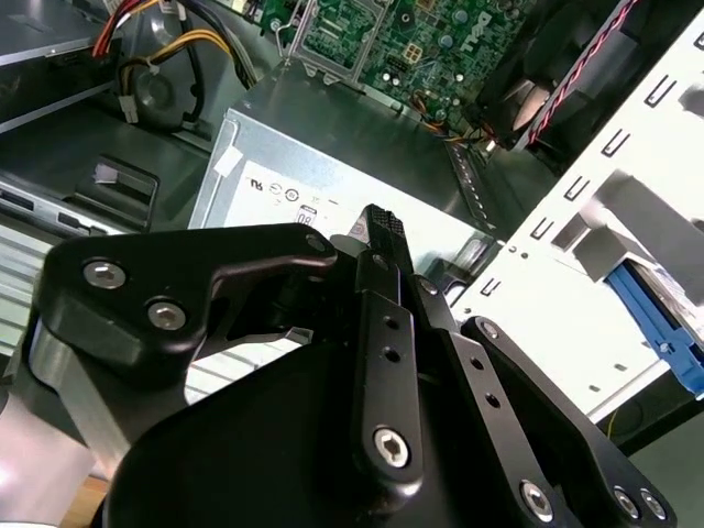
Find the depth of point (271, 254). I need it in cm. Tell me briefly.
Around 10.1 centimetres.
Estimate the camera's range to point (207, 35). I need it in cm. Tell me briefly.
Roughly 26.6 centimetres.
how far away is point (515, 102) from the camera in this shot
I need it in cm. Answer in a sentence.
The camera is 23.3 centimetres from point (515, 102).
